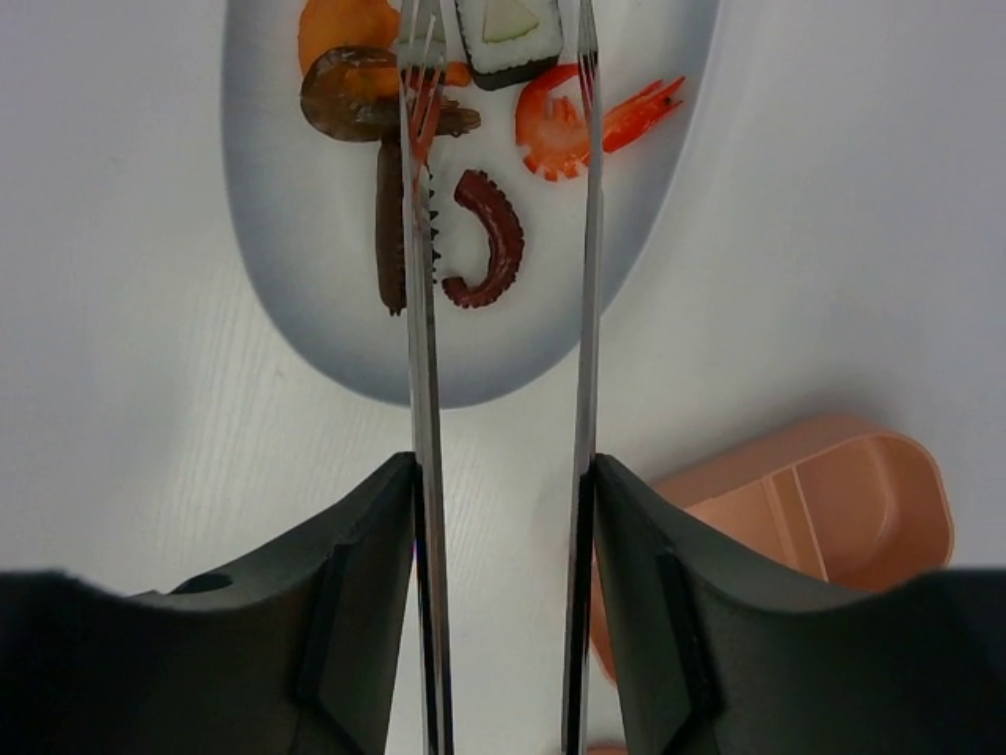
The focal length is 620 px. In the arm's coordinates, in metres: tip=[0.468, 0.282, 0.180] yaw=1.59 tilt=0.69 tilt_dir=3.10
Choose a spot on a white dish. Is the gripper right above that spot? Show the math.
White dish: pixel (299, 184)
Where the gripper would land: (489, 371)
Error right in the picture ≈ -0.084 m
Error up in the picture ≈ 0.085 m
Picture right, in the arm's axes = (cos(yaw), sin(yaw)) = (cos(1.59), sin(1.59)) = (-0.019, 1.000)
Picture up, in the arm's axes = (-sin(yaw), cos(yaw)) = (-1.000, -0.019)
Move = error right × picture right + error up × picture up = -0.084 × (-0.019, 1.000) + 0.085 × (-1.000, -0.019) = (-0.083, -0.086) m
New position = tip + move = (0.468, 0.282) + (-0.083, -0.086) = (0.385, 0.196) m
Length of the move = √((-0.083)² + (-0.086)²) = 0.120 m
Lined up (within 0.02 m)? 0.120 ≥ 0.02, so no
